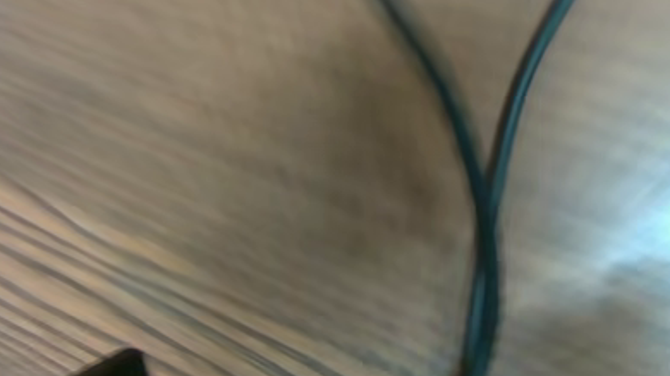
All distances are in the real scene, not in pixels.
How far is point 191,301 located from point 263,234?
0.098 feet

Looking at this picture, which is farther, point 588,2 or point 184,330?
point 184,330

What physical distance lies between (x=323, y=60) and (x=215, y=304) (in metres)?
0.077

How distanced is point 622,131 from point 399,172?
5.9cm

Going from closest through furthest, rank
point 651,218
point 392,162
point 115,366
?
point 115,366, point 651,218, point 392,162

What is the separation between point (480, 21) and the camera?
0.145 meters

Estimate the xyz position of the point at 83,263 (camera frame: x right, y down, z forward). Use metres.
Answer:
(-0.076, 0.023, 0.183)

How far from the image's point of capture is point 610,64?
13.3cm

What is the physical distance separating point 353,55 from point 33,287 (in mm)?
124

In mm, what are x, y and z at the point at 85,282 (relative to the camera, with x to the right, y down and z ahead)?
(-75, 29, 183)

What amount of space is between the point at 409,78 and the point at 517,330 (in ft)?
0.239

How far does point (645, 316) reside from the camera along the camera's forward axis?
0.128 metres

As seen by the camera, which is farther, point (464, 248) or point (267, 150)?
point (267, 150)

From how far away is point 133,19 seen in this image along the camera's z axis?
18.2 centimetres

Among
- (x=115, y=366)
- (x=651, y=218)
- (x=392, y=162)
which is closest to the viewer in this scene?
(x=115, y=366)

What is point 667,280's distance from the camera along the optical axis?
4.98 inches

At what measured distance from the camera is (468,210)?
0.144 metres

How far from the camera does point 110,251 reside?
0.180 m

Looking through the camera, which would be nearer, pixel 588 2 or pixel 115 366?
pixel 115 366

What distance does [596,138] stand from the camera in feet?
0.438

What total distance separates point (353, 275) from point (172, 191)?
0.199 feet

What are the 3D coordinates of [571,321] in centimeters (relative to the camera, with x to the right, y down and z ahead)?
(6.0, 3.4, 13.4)

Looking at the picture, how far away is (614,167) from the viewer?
0.132m
